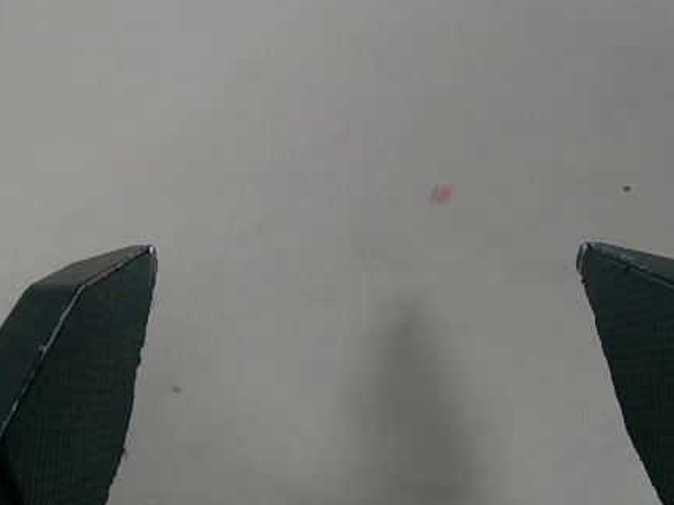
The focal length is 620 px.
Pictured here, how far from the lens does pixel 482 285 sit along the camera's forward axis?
14.7 centimetres

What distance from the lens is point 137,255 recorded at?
95 mm

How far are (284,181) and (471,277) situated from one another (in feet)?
0.199

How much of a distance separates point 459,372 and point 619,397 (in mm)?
44

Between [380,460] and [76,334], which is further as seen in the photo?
[380,460]

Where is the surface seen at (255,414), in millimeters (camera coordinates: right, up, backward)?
(-16, -33, -127)

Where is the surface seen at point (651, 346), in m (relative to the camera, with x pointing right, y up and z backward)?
(0.042, -0.013, -0.084)

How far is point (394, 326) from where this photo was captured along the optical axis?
140 millimetres

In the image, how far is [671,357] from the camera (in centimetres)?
7.9

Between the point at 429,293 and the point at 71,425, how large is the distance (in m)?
0.092

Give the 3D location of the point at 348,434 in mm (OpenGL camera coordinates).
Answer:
(2, -36, -123)

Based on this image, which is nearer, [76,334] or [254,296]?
[76,334]

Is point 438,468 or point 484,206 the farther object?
point 484,206

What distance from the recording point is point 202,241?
16.2 cm

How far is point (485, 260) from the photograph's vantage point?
0.500 feet

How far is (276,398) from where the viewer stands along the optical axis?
12.9 centimetres

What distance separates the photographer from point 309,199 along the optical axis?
0.170m

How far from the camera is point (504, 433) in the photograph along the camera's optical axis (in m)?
0.123

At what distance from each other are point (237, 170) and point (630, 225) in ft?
0.354

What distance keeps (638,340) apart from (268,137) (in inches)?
5.10

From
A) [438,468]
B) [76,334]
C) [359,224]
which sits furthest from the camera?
[359,224]

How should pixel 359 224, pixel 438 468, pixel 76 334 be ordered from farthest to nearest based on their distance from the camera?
pixel 359 224 > pixel 438 468 > pixel 76 334
